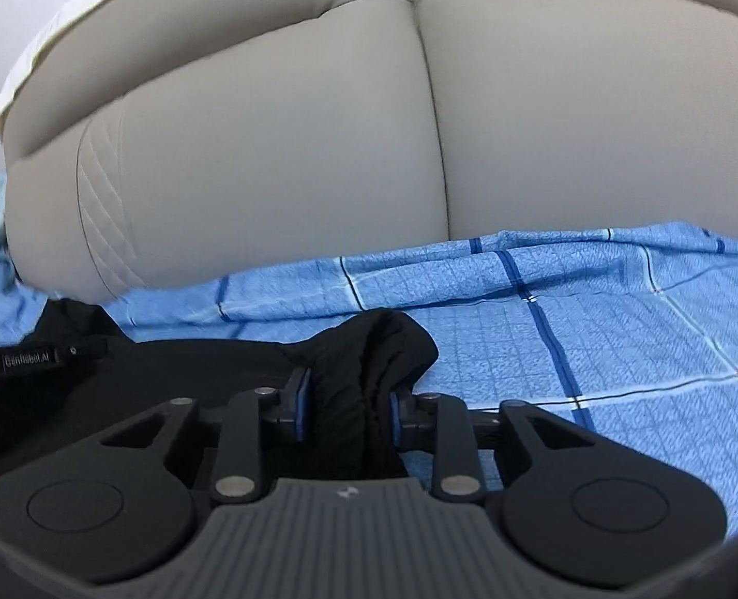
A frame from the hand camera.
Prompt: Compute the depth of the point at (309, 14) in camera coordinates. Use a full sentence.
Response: Seen from the camera, the point at (309, 14) lies at a depth of 29.9 centimeters.

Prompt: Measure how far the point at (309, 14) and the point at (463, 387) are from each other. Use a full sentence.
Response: The distance from the point at (309, 14) to the point at (463, 387) is 35.7 centimeters.

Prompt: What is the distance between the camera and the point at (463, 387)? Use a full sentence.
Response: Looking through the camera, the point at (463, 387) is about 18.1 centimeters away.

